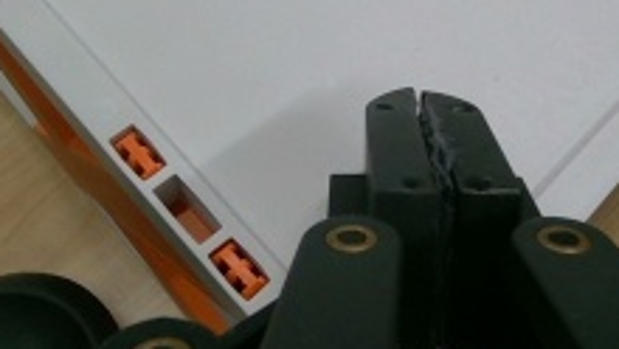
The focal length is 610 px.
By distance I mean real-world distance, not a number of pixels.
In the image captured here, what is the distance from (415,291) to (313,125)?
44mm

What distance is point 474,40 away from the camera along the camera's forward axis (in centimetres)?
12.4

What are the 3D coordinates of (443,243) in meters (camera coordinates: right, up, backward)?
(0.017, -0.009, -0.079)

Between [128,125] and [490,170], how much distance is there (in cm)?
6.3

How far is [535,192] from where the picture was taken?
110 millimetres

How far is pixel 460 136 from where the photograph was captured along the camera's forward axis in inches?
3.46

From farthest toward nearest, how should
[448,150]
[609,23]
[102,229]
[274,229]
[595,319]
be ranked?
1. [102,229]
2. [609,23]
3. [274,229]
4. [448,150]
5. [595,319]

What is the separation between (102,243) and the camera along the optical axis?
0.274m

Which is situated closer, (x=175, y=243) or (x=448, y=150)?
(x=448, y=150)

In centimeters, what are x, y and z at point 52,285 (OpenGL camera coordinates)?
(-9.7, -4.2, -24.2)

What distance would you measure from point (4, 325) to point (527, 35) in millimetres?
204

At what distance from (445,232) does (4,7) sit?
0.091m

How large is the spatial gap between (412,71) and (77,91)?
0.205 feet

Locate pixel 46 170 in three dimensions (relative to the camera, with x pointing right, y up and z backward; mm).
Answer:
(-118, 2, -285)

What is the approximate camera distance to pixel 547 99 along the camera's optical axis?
12.0 centimetres

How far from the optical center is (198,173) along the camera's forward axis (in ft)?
0.355

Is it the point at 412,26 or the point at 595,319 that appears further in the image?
the point at 412,26

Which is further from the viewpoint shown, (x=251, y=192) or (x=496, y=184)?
(x=251, y=192)

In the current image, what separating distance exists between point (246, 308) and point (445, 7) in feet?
0.251

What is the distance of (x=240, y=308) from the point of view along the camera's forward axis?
0.089 meters

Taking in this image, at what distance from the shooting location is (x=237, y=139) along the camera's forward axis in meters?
0.112

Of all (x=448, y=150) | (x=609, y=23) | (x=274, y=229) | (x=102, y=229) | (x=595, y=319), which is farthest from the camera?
(x=102, y=229)

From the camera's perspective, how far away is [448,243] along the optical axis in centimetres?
7.9
